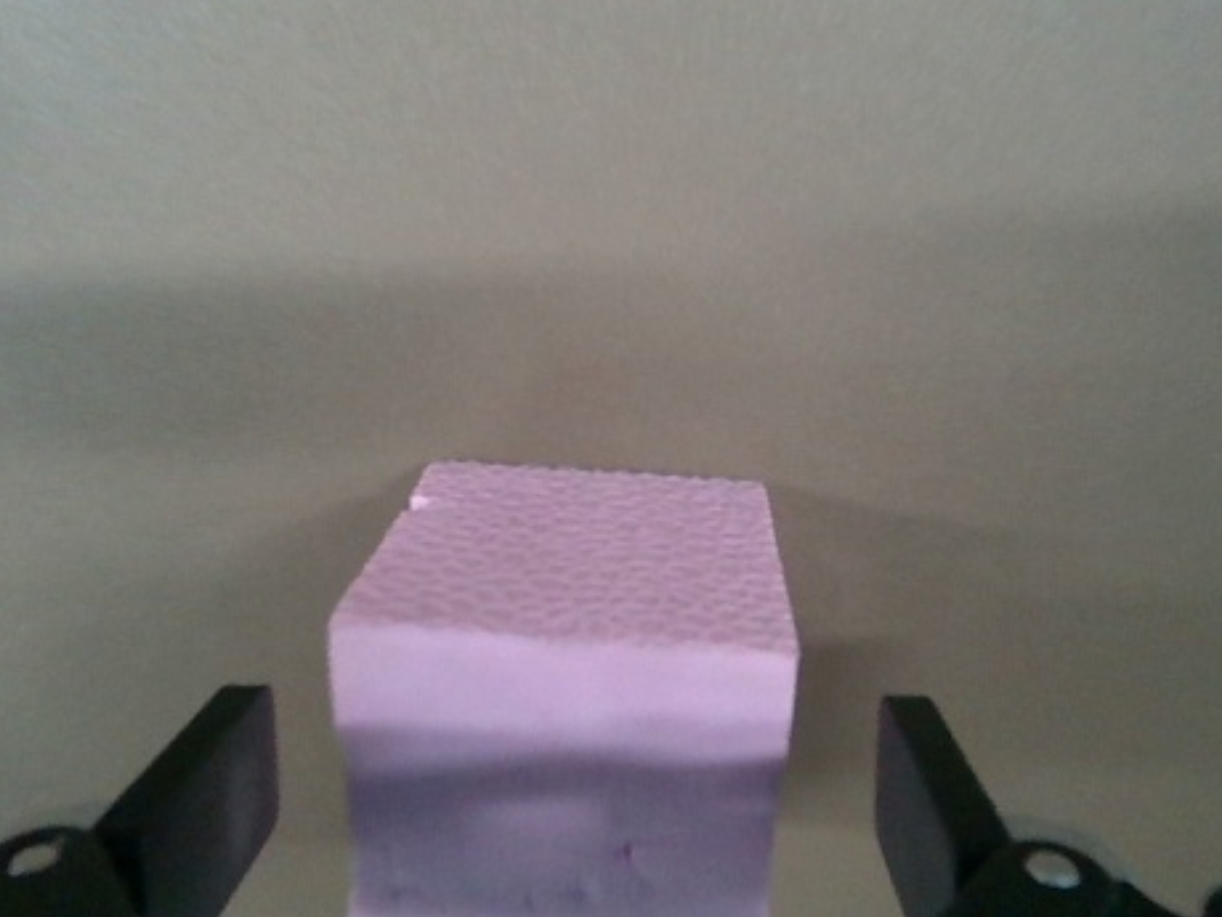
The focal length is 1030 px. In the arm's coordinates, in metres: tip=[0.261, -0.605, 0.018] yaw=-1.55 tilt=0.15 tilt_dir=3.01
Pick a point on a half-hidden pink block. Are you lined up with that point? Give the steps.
Half-hidden pink block: pixel (567, 655)
Going straight down, the gripper lands at: (578, 749)
Offset right in the image ≈ 0.003 m
Offset up in the image ≈ 0.036 m
Image right, in the arm's axes = (cos(yaw), sin(yaw)) = (cos(-1.55), sin(-1.55)) = (0.021, -1.000)
Image up, in the arm's axes = (-sin(yaw), cos(yaw)) = (1.000, 0.021)
Move = offset right × image right + offset up × image up = 0.003 × (0.021, -1.000) + 0.036 × (1.000, 0.021) = (0.036, -0.002) m
Target = tip + move = (0.261, -0.605) + (0.036, -0.002) = (0.297, -0.607) m
Distance to move = √(0.036² + (-0.002)²) = 0.036 m
Lined up (within 0.02 m)? 0.036 ≥ 0.02, so no
